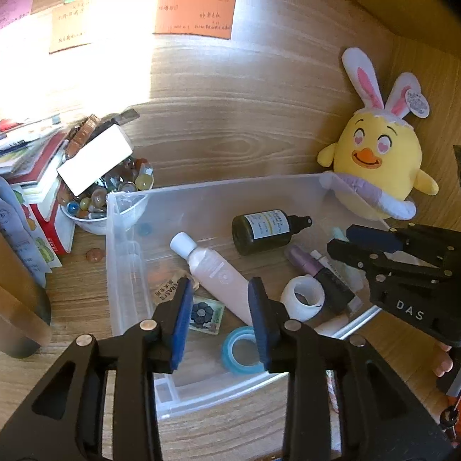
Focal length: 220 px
For the pink tube and the yellow plush chick, which is farther from the camera?
The yellow plush chick is more distant.
Measure the width of the dark spray bottle from the image. Answer in metres. Roughly is fine.
0.04 m or so.
How far into the scene is the dark spray bottle, counting from the camera? Answer in metres. Roughly is fine.
Looks like 0.20 m.
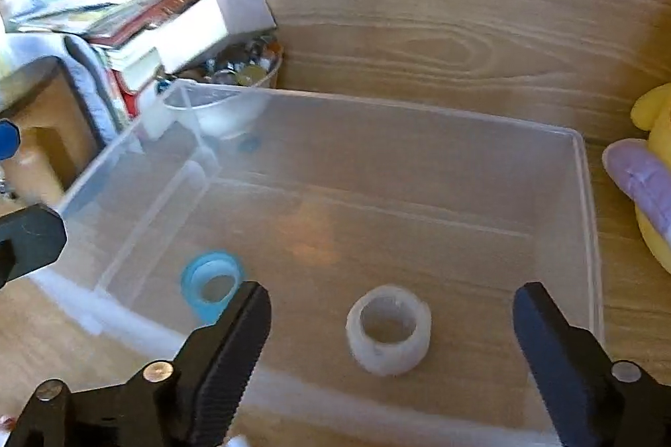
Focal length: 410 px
Measure the width of the white tape roll at <389, 330> from the image. Answer in metres. Roughly is fine.
0.04 m or so.
How far into the scene is the white tape roll at <389, 330>, counting from the camera? Answer in metres. Roughly is fine.
Looks like 0.19 m.
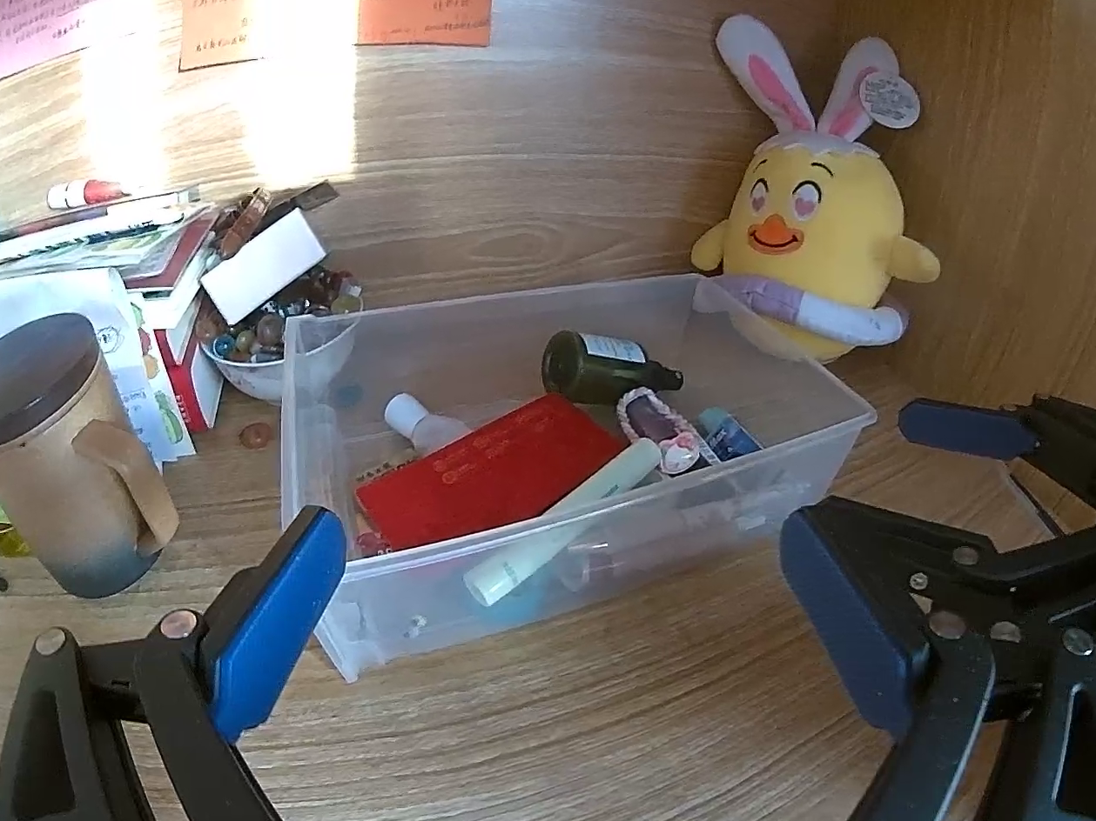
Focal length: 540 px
How far into the scene is the red flat case, counting from the camera? Answer in metres. Roughly is fine.
Looks like 0.23 m.
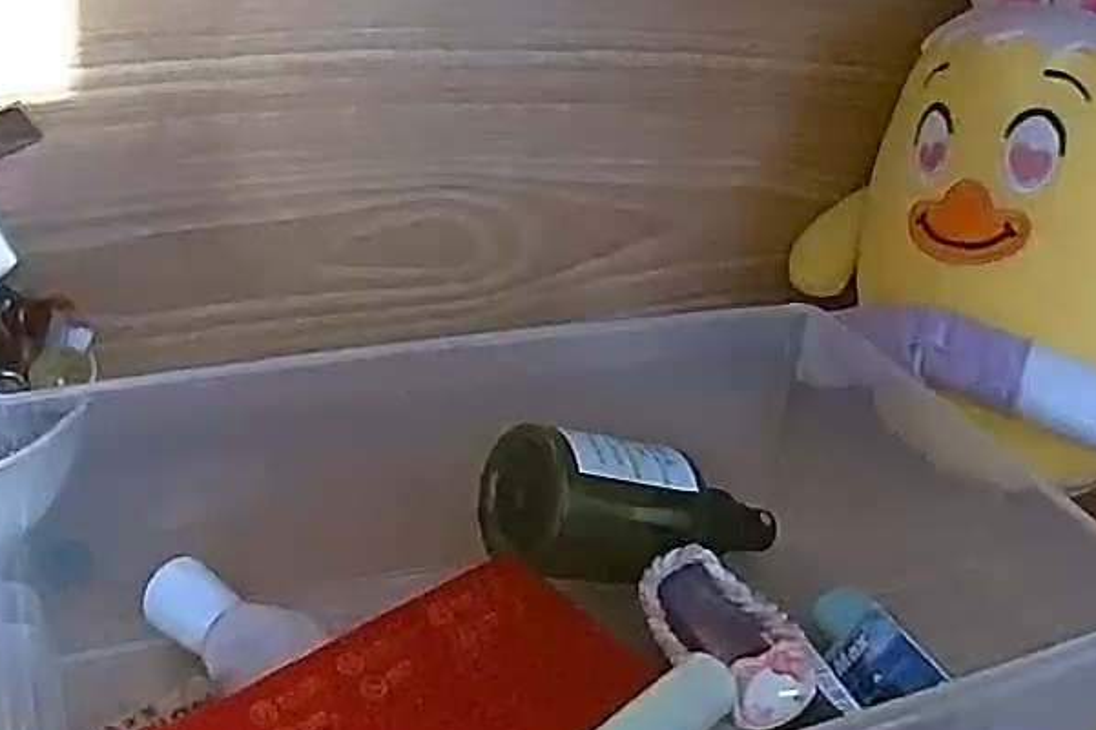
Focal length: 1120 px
How far into the scene is the dark green spray bottle, counting from the camera? Answer in metres. Roughly is fine.
Looks like 0.29 m.
